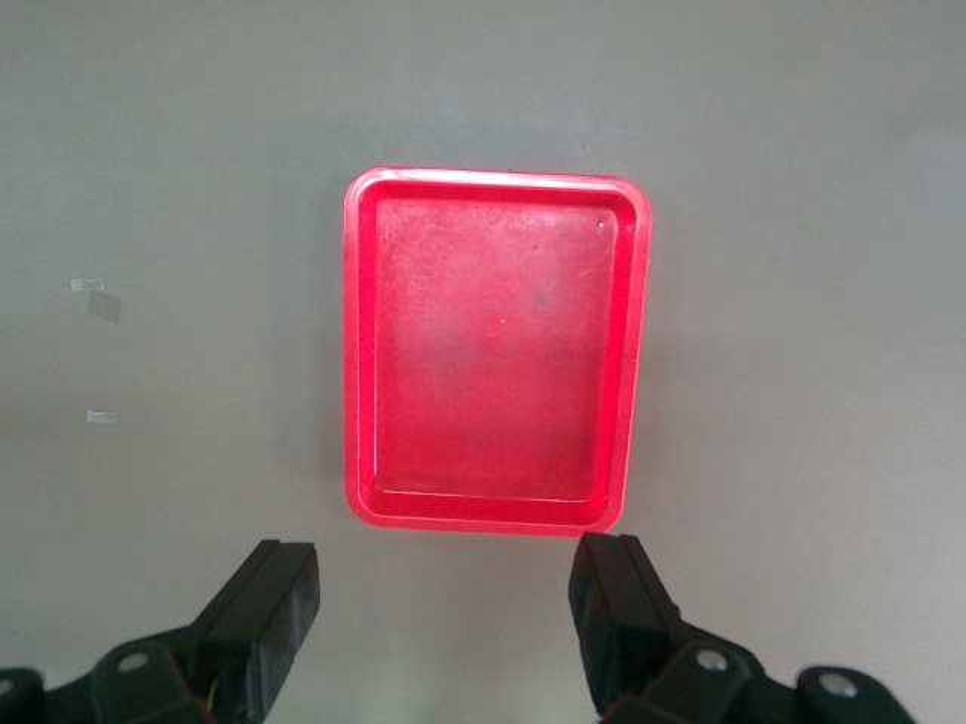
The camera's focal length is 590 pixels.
The red tray sits fifty-four centimetres from the camera.
The span of the red tray from edge to edge is twenty-six centimetres.
